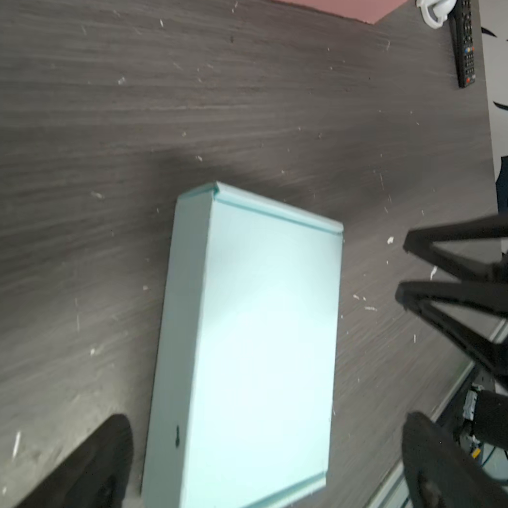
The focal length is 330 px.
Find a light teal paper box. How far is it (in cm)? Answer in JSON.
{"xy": [237, 456], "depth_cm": 15.4}
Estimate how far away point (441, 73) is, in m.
0.432
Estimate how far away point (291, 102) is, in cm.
24.6
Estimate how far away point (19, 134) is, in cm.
13.9
